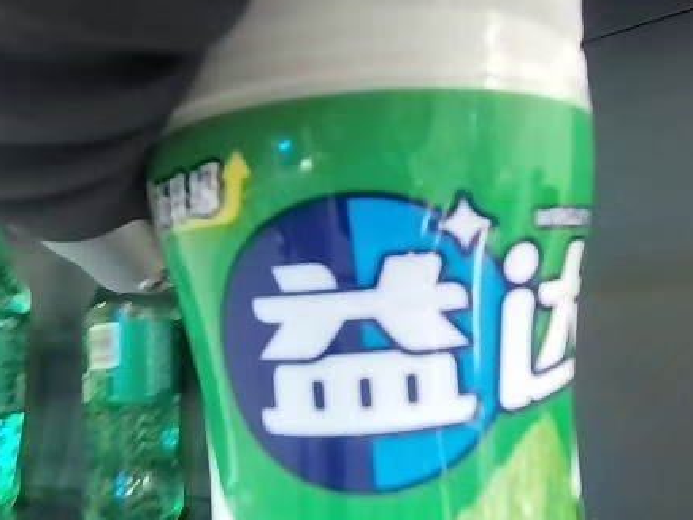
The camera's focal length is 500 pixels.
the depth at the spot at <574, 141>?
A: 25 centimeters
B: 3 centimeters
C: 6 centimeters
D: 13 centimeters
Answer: C
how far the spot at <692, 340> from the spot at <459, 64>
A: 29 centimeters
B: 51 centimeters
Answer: A
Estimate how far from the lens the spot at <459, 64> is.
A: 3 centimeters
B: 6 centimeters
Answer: B
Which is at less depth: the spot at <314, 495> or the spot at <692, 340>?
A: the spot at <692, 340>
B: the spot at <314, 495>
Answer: B
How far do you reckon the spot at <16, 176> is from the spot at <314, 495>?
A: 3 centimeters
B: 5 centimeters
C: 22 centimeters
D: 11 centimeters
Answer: B
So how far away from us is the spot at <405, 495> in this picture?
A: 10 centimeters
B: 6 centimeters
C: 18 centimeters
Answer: B
